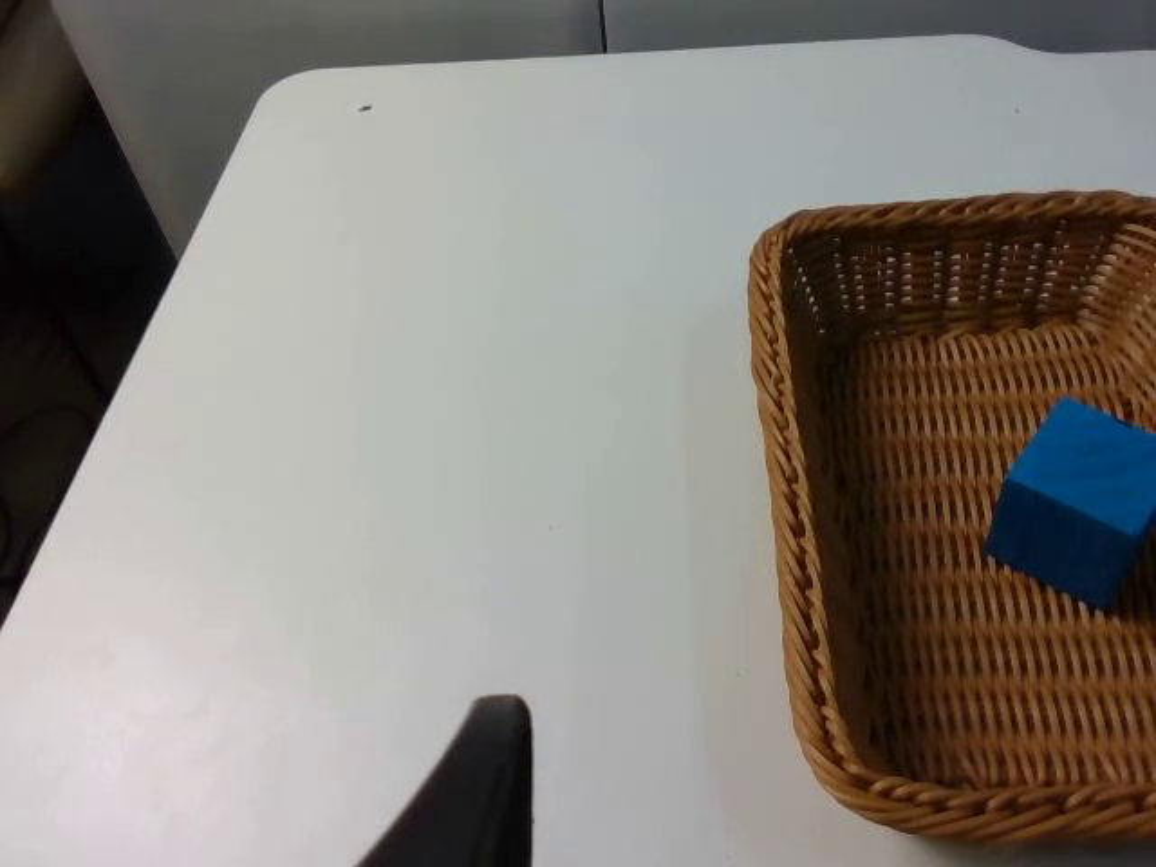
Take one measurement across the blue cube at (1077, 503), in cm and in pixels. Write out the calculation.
True size ≈ 7.0 cm
Edge pixels: (1040, 580), (1118, 419)
Apparent size = √((1118 − 1040)² + (580 − 419)²) = 179 px
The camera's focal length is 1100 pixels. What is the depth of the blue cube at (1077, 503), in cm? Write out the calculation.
Depth = focal length × true size ÷ apparent size = 1100 × 7.0 ÷ 179 = 43.0 cm
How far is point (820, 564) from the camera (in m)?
0.411
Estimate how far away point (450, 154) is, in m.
0.725
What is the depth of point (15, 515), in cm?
166.1
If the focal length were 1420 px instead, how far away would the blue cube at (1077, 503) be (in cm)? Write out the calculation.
Depth = focal length × true size ÷ apparent size = 1420 × 7.0 ÷ 179 = 55.5 cm
